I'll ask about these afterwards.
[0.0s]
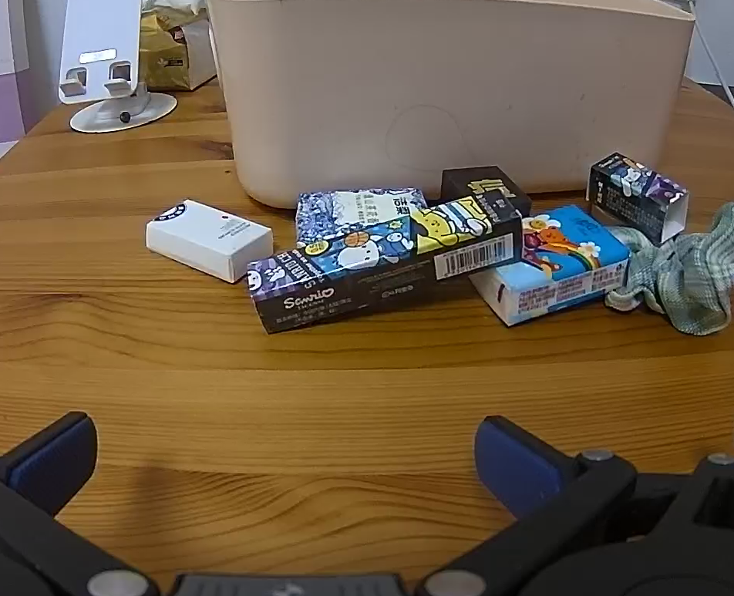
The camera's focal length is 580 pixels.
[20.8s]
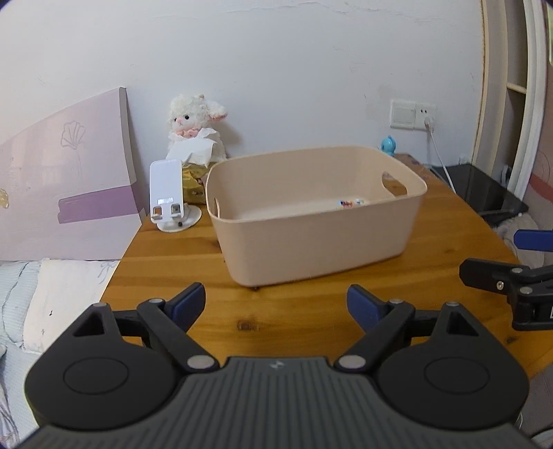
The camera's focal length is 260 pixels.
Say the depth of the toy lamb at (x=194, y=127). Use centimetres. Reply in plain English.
Approximately 58.2 centimeters.
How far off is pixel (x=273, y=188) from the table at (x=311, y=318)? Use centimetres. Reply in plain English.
~24.8 centimeters
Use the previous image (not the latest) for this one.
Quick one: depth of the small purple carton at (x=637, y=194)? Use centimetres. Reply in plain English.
Close to 26.3 centimeters.
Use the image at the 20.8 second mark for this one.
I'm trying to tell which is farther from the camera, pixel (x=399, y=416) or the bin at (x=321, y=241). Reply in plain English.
The farther one is the bin at (x=321, y=241).
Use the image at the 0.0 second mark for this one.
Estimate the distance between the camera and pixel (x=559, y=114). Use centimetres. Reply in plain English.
28.9 centimeters from the camera.
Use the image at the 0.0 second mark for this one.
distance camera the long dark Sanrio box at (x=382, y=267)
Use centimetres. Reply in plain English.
Somewhere near 23.0 centimeters.
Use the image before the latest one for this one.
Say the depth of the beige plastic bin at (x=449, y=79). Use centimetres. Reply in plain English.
Somewhere near 26.4 centimeters.
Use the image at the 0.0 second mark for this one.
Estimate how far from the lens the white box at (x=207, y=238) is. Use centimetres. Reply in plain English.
It's 26.3 centimeters away.
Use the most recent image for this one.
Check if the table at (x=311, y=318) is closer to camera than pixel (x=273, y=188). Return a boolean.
True
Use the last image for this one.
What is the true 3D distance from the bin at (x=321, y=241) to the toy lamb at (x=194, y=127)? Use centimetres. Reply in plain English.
It comes to 46.4 centimeters.
